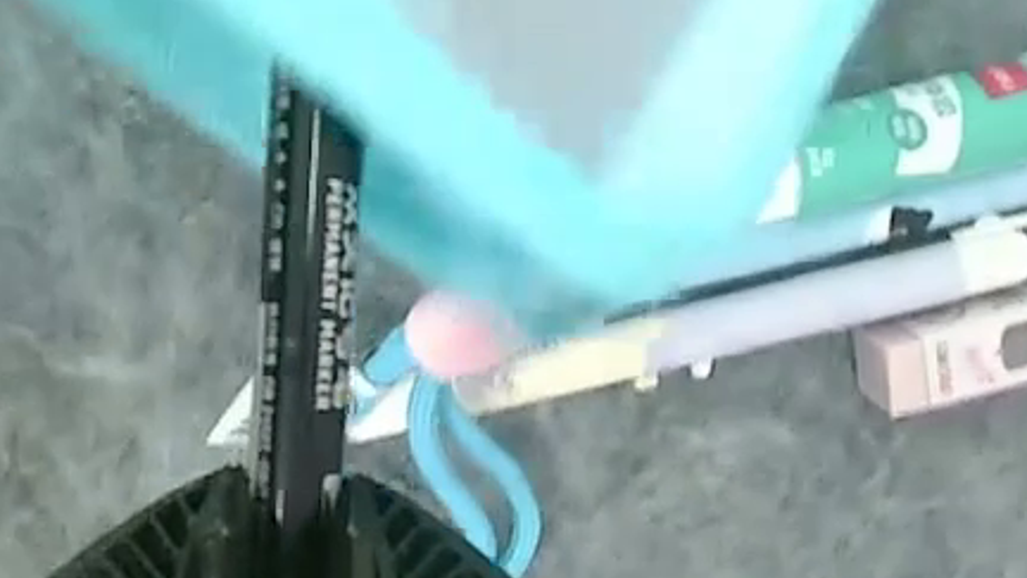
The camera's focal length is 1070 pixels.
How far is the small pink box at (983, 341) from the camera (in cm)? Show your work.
True span ≈ 2.0 cm
Edges: (972, 302), (998, 393)
Span in pixels = √((998 - 972)² + (393 - 302)²) = 95 px
Distance = focal length · true span / span in pixels = 1070 · 2.0 / 95 = 22.5 cm
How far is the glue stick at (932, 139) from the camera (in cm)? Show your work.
True span ≈ 2.0 cm
Edges: (919, 82), (944, 184)
Span in pixels = √((944 - 919)² + (184 - 82)²) = 105 px
Distance = focal length · true span / span in pixels = 1070 · 2.0 / 105 = 20.4 cm
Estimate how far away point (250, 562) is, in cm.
13.0
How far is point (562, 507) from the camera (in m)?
0.238
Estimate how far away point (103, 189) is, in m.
0.213
